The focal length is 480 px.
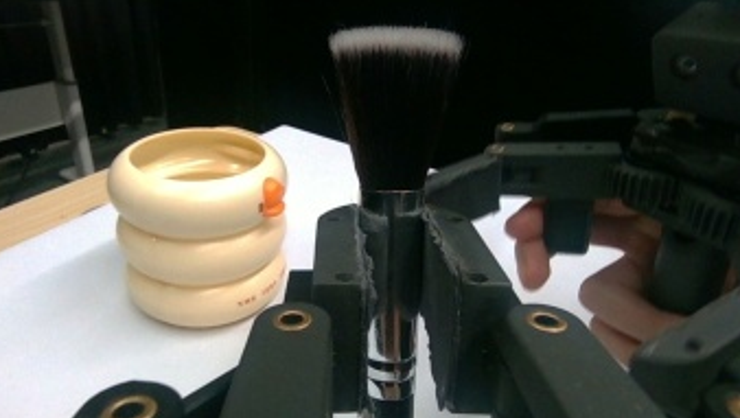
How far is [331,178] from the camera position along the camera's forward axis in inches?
19.06

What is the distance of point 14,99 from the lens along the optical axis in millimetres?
1532

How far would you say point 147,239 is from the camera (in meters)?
0.253

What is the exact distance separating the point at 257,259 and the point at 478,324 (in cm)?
22.0

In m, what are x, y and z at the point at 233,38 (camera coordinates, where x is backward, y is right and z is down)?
(-1.418, -0.415, -0.517)

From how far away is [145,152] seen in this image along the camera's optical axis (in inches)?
11.19

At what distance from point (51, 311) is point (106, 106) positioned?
6.819ft

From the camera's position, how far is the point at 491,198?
0.622ft

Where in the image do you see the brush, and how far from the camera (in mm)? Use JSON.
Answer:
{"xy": [392, 226], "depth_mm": 84}

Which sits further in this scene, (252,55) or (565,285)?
(252,55)

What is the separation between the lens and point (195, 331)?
28.3 centimetres

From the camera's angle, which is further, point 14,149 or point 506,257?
point 14,149

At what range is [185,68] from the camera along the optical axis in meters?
1.483

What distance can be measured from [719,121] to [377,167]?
14.4 centimetres

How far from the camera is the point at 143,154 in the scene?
0.281 metres

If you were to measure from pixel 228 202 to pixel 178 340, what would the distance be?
95mm

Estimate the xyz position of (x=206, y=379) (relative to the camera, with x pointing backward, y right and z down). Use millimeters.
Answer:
(-254, -90, 94)

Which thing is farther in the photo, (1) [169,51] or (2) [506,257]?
(1) [169,51]
